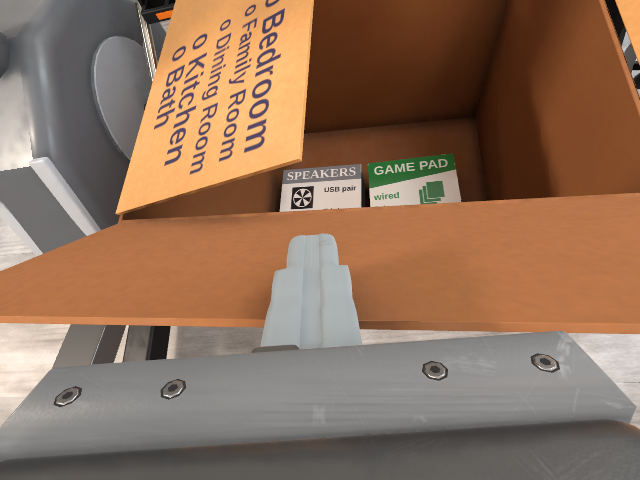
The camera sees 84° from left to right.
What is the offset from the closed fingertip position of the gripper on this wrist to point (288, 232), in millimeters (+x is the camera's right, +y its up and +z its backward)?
(-20, 12, -91)

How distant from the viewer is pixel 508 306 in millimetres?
134

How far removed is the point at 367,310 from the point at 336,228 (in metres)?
0.116

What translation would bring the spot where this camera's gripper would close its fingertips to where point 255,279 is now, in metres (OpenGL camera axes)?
(-0.030, -0.014, -0.018)

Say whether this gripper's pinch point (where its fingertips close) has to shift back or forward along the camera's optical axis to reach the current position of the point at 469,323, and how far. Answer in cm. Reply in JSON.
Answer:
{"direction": "back", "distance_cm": 3.6}

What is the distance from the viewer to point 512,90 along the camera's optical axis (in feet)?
1.877

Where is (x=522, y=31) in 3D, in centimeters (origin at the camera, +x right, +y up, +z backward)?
(29.5, 30.3, -52.0)

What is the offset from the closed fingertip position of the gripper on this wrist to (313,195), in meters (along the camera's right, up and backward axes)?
(-0.011, 0.099, -0.578)

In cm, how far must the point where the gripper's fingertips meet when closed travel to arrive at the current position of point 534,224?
14.5

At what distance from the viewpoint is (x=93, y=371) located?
0.075 meters

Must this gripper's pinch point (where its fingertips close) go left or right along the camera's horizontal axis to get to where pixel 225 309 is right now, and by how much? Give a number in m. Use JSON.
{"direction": "left", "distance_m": 0.038}

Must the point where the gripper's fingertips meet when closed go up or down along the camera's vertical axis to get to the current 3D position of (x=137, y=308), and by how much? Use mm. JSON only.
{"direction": "down", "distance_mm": 25}

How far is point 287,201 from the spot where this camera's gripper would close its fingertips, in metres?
0.596

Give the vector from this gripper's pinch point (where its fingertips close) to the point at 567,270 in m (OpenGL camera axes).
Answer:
(0.111, -0.007, 0.007)

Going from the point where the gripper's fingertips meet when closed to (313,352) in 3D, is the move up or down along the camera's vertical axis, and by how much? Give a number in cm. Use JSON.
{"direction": "down", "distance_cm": 1.7}

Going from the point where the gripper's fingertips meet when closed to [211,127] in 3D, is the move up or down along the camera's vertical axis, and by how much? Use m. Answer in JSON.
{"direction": "up", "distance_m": 0.105}

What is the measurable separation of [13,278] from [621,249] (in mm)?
338

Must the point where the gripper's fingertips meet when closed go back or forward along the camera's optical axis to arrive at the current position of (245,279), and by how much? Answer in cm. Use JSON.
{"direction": "forward", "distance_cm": 2.0}

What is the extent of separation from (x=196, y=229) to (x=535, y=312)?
24.1cm

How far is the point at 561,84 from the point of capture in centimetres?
40.7
